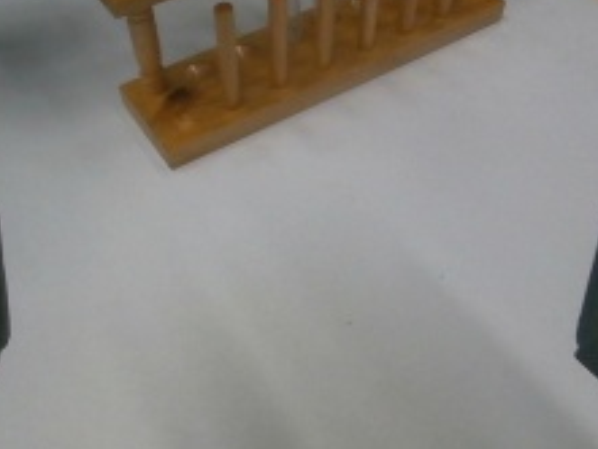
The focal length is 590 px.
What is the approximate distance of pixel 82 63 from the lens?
369mm

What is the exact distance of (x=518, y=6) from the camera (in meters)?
0.403

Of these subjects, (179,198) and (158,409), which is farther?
(179,198)

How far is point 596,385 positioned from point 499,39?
0.228 metres

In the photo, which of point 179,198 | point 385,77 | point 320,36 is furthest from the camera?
point 385,77

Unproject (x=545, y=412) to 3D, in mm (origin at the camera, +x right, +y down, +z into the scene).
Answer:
(88, 68, 227)

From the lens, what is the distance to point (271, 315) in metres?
0.251

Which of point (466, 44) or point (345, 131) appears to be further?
point (466, 44)

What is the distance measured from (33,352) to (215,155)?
135 millimetres

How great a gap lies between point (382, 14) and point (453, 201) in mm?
142

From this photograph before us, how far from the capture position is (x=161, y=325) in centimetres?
24.7

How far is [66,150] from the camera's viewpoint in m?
0.315

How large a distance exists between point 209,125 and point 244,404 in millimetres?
148

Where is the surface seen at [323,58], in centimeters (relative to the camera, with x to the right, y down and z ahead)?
(1.3, -9.3, 33.0)

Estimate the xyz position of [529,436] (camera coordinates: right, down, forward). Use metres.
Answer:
(0.080, 0.075, 0.221)

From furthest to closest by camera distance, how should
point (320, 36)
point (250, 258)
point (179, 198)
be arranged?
point (320, 36), point (179, 198), point (250, 258)

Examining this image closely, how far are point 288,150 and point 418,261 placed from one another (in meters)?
0.093

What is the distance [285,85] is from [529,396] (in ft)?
0.635

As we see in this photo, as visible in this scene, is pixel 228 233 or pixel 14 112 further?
pixel 14 112

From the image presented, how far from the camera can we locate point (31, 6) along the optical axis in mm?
415

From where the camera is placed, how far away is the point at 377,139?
1.053 feet

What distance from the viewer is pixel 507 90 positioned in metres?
0.346

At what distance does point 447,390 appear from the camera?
231 mm
